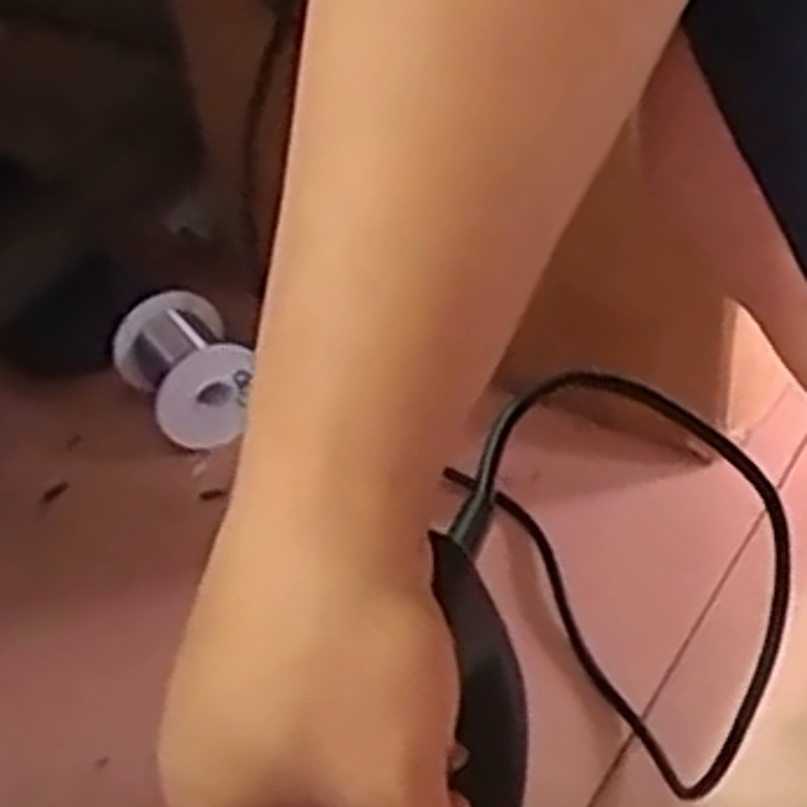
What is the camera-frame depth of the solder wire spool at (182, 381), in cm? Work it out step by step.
Edge pixels: (140, 300), (240, 436)
Real size across the view ≈ 9.8 cm
Size in the image = √((240 − 140)² + (436 − 300)²) = 169 px
Focal length ≈ 1340 px
Depth = focal length × real size / size in the image = 1340 × 9.8 / 169 = 77.7 cm
